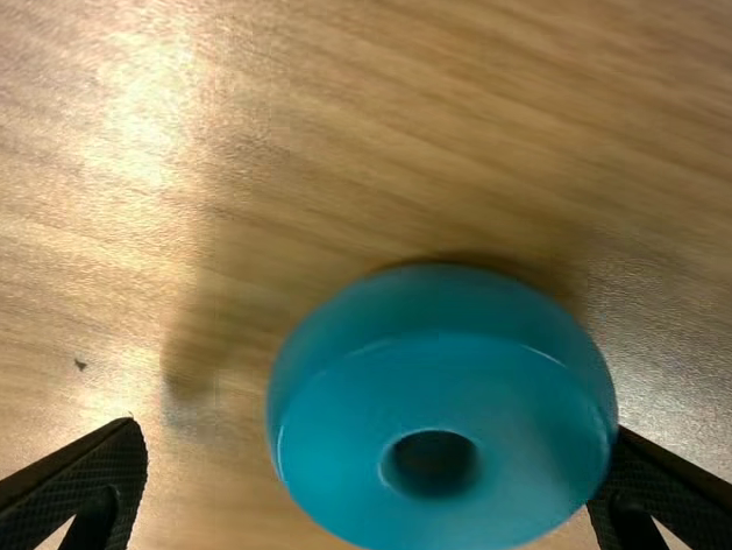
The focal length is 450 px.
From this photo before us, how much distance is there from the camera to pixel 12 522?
0.198ft

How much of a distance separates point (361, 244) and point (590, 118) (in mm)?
41

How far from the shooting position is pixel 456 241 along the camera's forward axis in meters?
0.079

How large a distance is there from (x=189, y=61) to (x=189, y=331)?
50 mm

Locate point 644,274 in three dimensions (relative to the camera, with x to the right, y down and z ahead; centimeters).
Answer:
(4.9, 0.0, 8.0)

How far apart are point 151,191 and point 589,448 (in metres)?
0.085

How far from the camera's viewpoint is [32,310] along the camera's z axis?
90mm

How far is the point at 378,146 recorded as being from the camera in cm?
7.2

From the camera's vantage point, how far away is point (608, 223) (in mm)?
76

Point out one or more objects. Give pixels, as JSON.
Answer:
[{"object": "light blue ring", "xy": [341, 463]}]

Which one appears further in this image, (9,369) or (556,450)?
(9,369)

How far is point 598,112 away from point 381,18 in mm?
35

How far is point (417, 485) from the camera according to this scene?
3.20 inches

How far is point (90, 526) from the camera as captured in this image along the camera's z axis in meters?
0.081

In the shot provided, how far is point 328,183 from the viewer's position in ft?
0.247

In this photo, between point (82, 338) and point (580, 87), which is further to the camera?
point (82, 338)

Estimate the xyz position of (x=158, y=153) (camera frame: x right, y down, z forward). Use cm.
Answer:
(-3.4, -2.0, 7.4)
